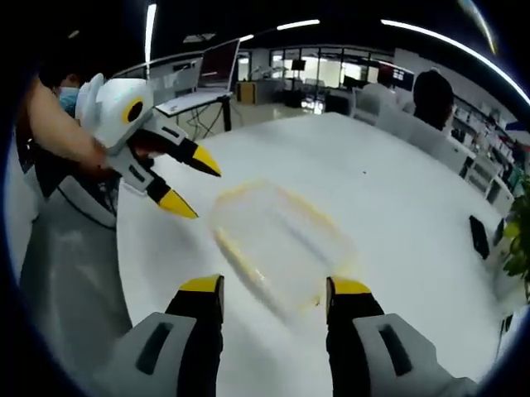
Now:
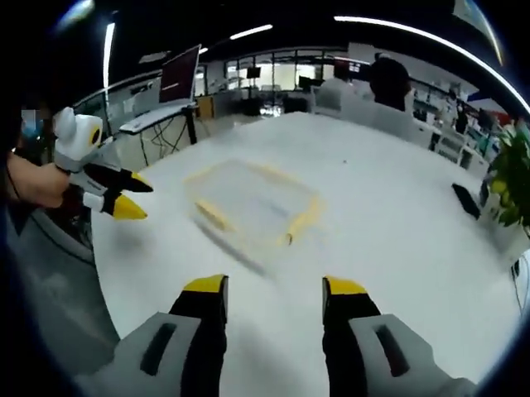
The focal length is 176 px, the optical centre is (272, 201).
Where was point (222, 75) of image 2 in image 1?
[267, 63]
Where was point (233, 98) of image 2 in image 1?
[276, 88]
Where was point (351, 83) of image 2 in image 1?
[393, 91]
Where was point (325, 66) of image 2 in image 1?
[370, 68]
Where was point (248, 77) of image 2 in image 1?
[293, 69]
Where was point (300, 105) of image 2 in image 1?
[341, 103]
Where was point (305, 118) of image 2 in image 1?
[342, 121]
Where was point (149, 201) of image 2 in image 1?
[176, 184]
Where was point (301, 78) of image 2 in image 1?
[345, 77]
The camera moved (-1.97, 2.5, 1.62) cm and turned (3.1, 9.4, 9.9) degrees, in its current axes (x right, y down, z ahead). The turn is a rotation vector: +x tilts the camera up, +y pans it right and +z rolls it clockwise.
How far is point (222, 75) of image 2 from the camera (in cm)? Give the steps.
In image 1: (267, 63)
Lens distortion: too large to triangulate
Depth ≈ 445.4 cm
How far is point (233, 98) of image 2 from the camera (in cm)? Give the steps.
In image 1: (276, 88)
Lens distortion: too large to triangulate
Depth ≈ 430.3 cm
